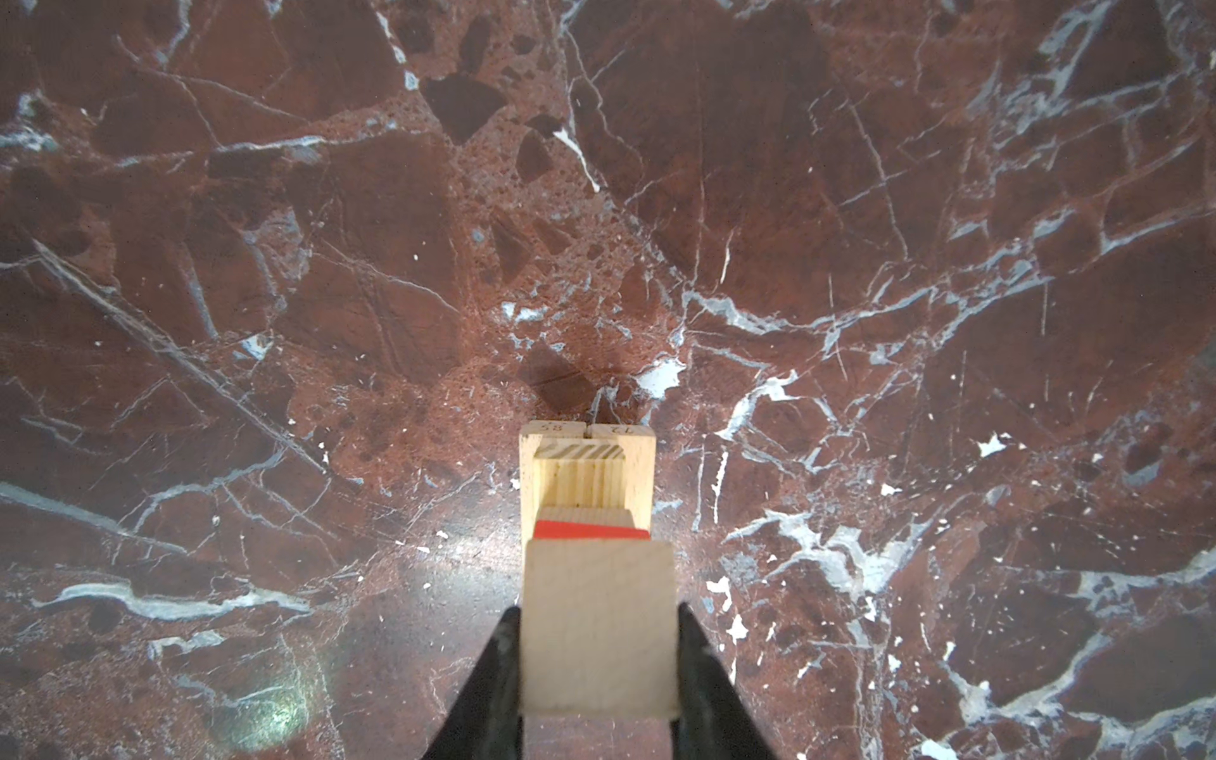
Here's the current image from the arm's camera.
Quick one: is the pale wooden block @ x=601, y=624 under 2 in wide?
yes
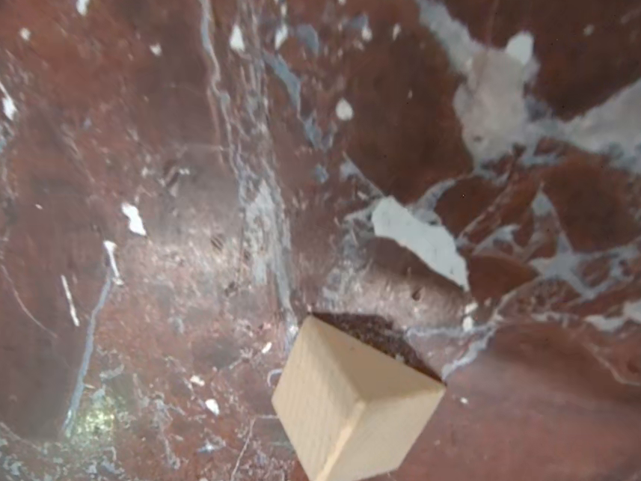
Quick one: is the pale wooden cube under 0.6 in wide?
no
